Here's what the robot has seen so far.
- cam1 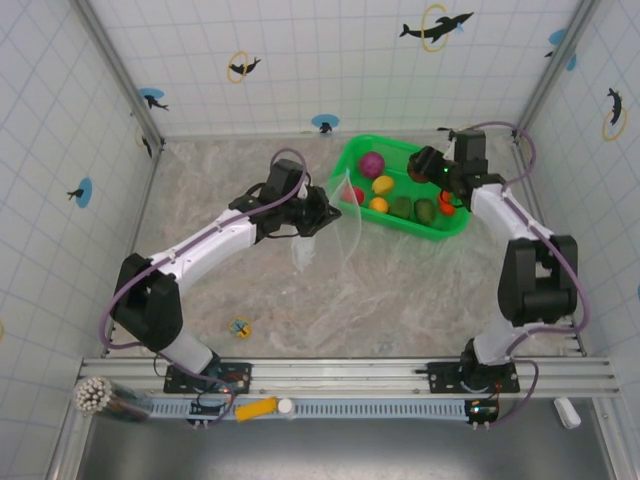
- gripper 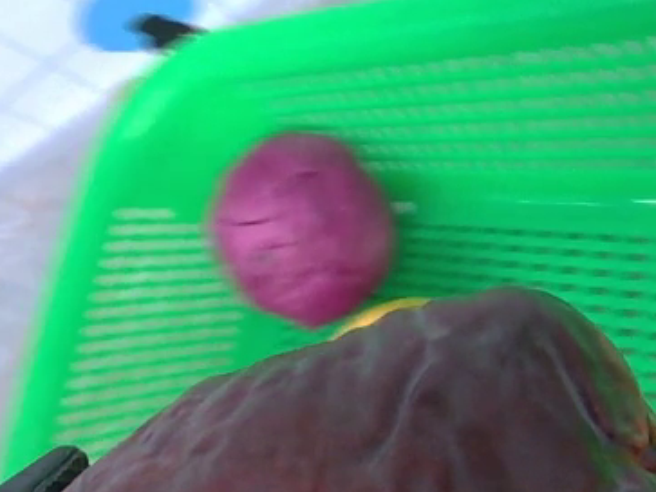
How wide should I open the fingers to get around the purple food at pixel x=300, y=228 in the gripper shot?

Around 0.066m across.

